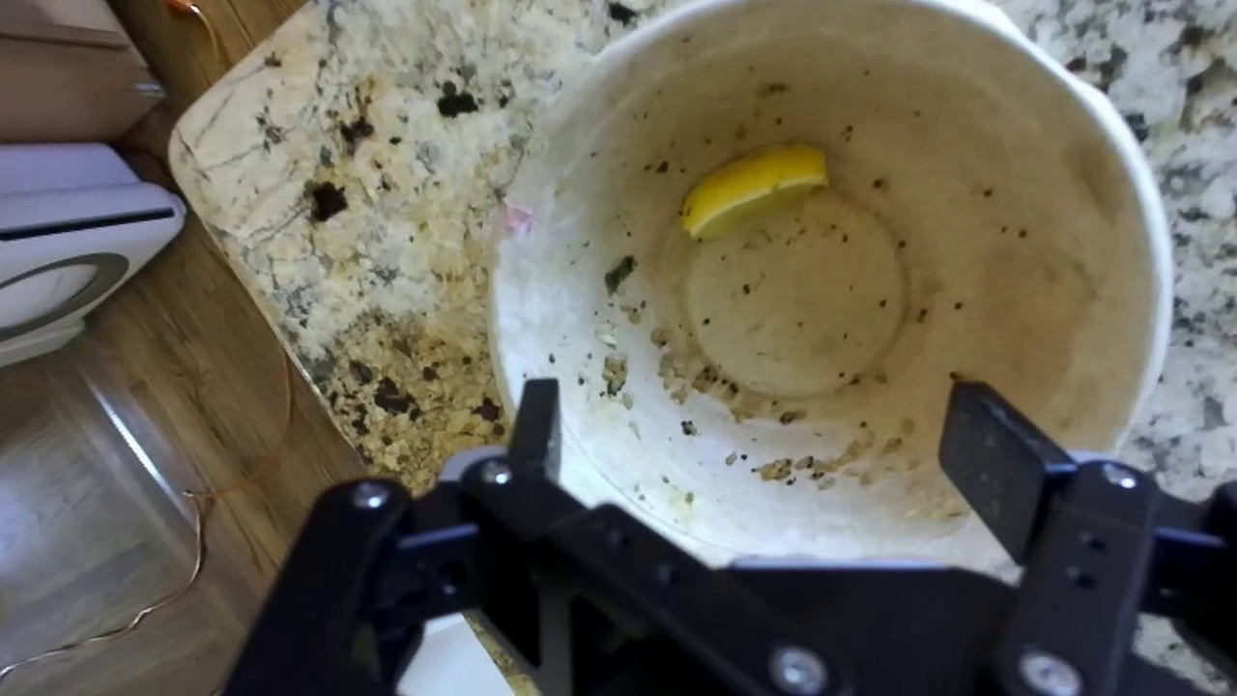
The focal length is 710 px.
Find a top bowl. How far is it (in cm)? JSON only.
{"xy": [579, 319], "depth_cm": 27.3}
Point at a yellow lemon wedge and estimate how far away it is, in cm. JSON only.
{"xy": [753, 189], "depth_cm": 25.2}
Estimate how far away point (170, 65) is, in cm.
138.3
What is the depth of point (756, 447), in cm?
29.0
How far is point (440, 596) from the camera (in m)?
0.115
